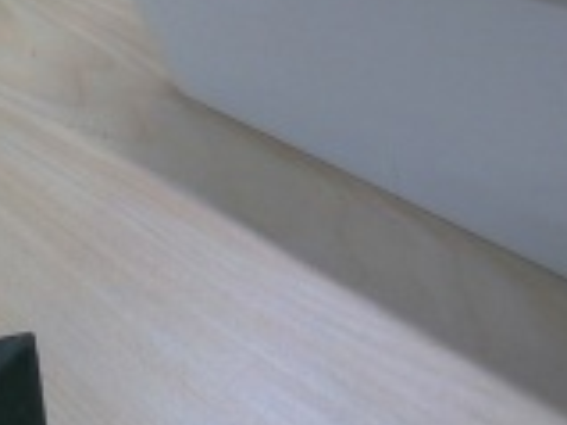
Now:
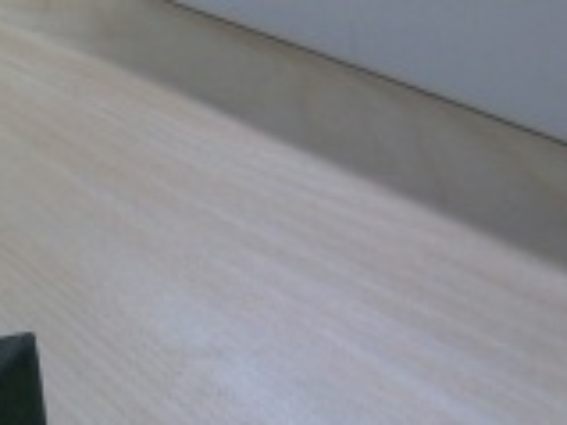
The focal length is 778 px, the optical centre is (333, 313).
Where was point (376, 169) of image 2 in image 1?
[417, 313]
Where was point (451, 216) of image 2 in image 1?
[493, 372]
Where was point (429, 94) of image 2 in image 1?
[470, 232]
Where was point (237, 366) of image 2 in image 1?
out of view
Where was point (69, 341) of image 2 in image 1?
out of view
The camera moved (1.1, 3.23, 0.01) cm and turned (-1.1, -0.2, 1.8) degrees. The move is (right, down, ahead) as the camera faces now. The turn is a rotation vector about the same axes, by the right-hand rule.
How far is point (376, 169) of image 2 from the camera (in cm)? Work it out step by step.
Match in image 1: (417, 313)
Lens distortion: small
Without the rotation = (417, 313) rotated by (1.1, 0.2, -1.8) degrees = (419, 295)
Disparity in y = 295 - 169 = 126 px
Pixels from centre = 295 - 313 = -18 px
Depth = (focal length * move down - pixels from centre * move ahead) / disparity = (778 * 3.23 - (-18) * 0.01) / 126 = (2512.94 - (-0.18)) / 126 = 2513.12 / 126 = 19.9 cm
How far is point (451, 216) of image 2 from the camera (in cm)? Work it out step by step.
Match in image 1: (493, 372)
Lens distortion: small
Without the rotation = (493, 372) rotated by (1.1, 0.2, -1.8) degrees = (497, 352)
Disparity in y = 352 - 216 = 136 px
Pixels from centre = 352 - 313 = 39 px
Depth = (focal length * move down - pixels from centre * move ahead) / disparity = (778 * 3.23 - 39 * 0.01) / 136 = (2512.94 - 0.39) / 136 = 2512.55 / 136 = 18.5 cm
